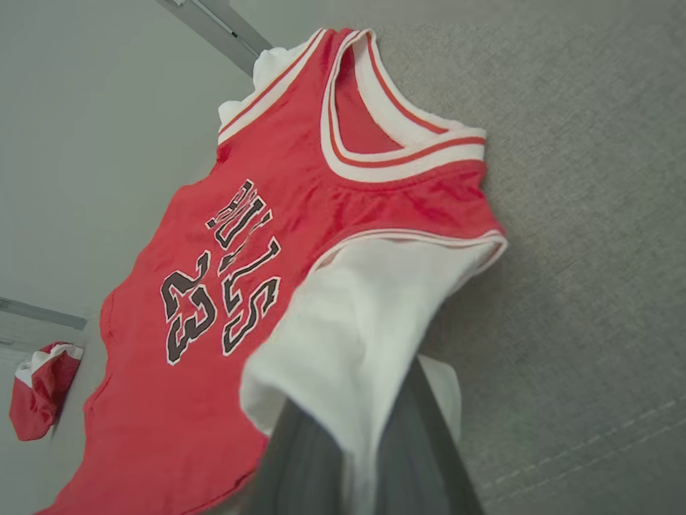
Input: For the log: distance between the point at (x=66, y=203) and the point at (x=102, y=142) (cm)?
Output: Approximately 17.6 centimetres.
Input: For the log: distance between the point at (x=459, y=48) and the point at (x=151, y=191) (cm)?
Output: Approximately 75.2 centimetres.
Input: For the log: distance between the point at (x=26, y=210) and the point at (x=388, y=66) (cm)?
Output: Approximately 84.1 centimetres.
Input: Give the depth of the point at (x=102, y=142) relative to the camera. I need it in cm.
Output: The camera is 66.3 centimetres from the point at (x=102, y=142).
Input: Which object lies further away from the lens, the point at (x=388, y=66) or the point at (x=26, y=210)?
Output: The point at (x=26, y=210) is further.
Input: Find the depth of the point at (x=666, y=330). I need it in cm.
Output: The camera is 11.0 centimetres from the point at (x=666, y=330).
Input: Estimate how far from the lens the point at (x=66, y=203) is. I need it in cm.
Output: Roughly 73.0 centimetres from the viewpoint.
